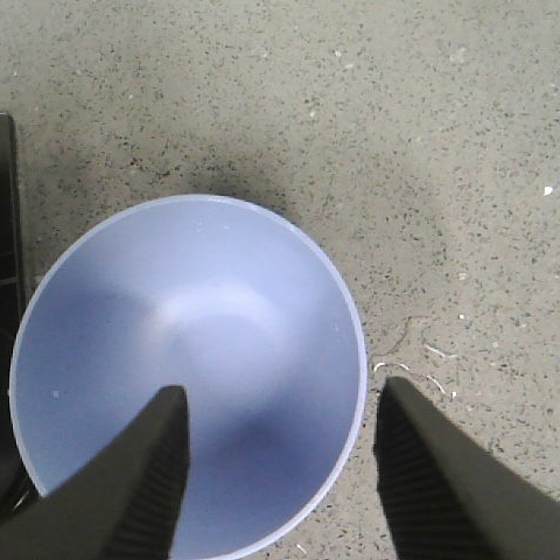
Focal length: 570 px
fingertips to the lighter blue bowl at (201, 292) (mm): 195
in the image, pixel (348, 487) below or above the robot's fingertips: below
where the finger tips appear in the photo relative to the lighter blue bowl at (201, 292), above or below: below
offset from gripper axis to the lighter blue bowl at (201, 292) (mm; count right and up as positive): -44, -49
